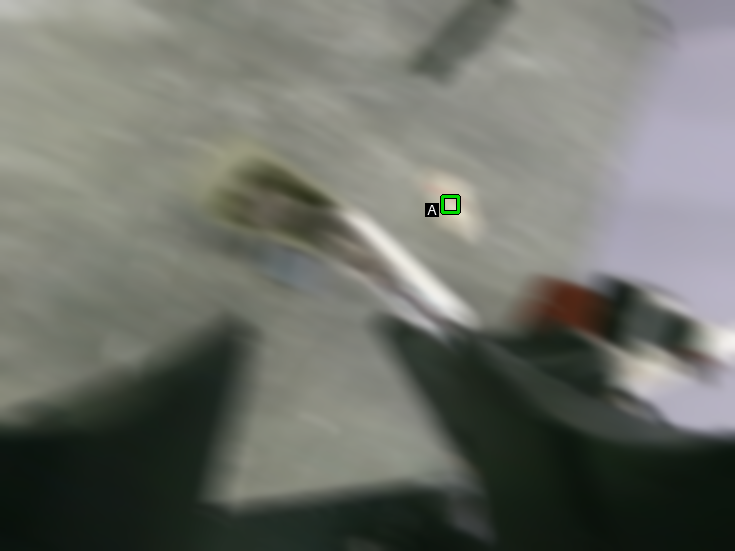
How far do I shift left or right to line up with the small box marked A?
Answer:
8cm right.
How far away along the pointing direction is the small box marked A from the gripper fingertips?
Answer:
24cm.
